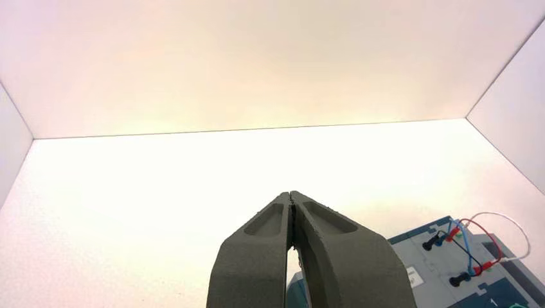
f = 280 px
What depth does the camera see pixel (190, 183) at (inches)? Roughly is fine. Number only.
22
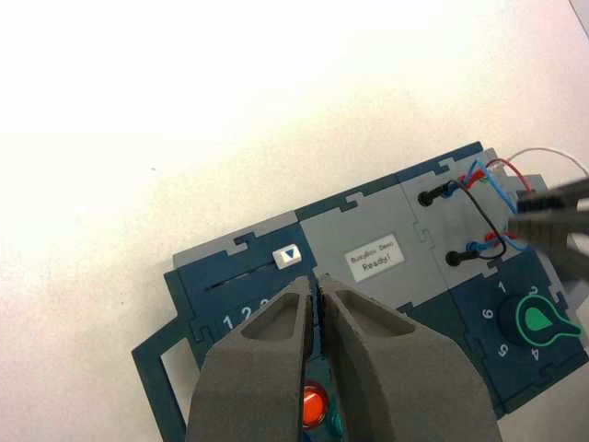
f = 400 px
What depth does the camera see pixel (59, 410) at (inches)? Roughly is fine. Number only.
12
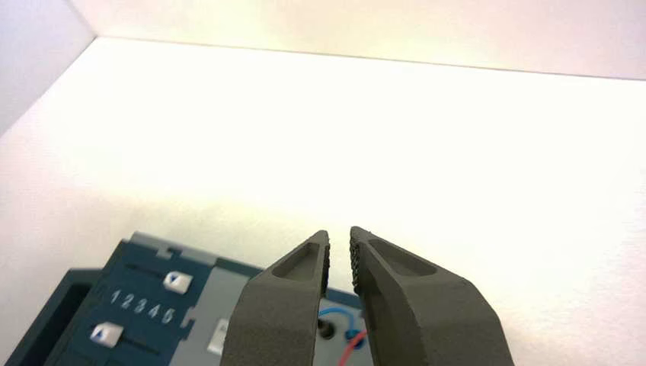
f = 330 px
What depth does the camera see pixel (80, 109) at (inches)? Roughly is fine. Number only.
23
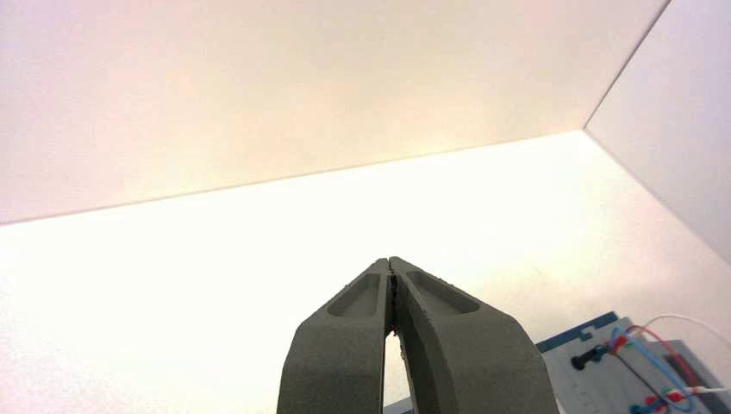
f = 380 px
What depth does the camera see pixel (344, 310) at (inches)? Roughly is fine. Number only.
4
